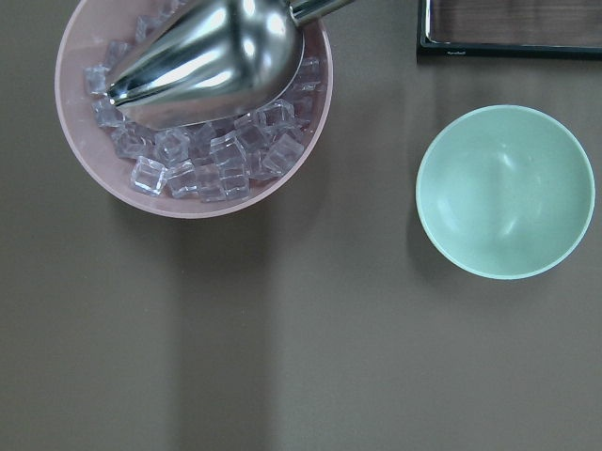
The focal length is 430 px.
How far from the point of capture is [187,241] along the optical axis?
0.403 metres

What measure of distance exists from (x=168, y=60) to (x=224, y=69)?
0.040 meters

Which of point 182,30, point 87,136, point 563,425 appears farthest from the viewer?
point 563,425

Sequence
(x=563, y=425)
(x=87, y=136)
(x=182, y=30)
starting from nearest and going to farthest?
(x=182, y=30), (x=87, y=136), (x=563, y=425)

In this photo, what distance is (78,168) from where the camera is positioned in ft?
1.344

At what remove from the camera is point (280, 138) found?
0.341m

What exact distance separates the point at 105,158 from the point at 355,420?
310 millimetres

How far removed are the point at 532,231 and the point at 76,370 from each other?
0.429m

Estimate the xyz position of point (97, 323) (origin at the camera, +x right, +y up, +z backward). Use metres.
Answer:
(-0.191, -0.093, -0.405)

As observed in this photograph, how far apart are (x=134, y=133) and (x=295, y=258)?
173 millimetres

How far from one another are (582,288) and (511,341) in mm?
79

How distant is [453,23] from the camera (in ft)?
1.287

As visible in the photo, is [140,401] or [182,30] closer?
[182,30]

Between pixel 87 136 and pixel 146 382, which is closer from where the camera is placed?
pixel 87 136

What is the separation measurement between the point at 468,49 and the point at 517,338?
0.861 ft

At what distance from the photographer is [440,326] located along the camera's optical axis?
0.392m

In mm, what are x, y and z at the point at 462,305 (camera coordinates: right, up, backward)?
(144, -74, -392)

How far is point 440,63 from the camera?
15.67 inches

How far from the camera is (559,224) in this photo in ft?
1.164

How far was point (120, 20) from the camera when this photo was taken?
1.139ft

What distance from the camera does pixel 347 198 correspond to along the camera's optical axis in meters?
0.399

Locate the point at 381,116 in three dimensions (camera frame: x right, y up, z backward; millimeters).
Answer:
(73, 99, -399)
